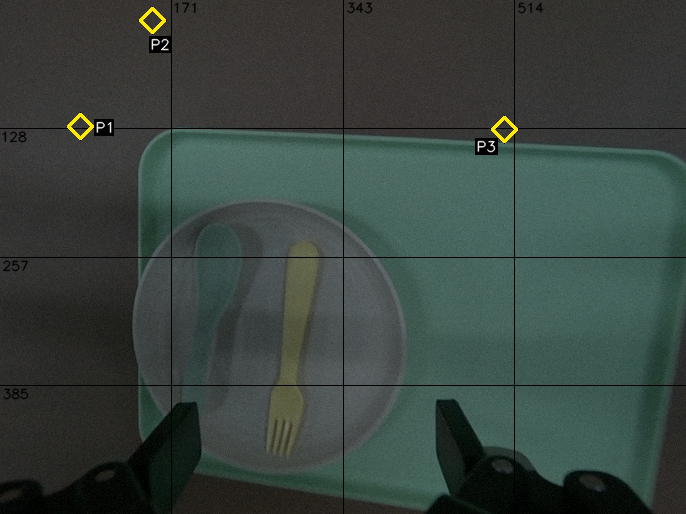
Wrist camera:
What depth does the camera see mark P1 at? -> Roughly 0.321 m.
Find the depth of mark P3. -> 0.276 m, roughly.
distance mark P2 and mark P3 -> Close to 0.265 m.
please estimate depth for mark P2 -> That's 0.303 m.
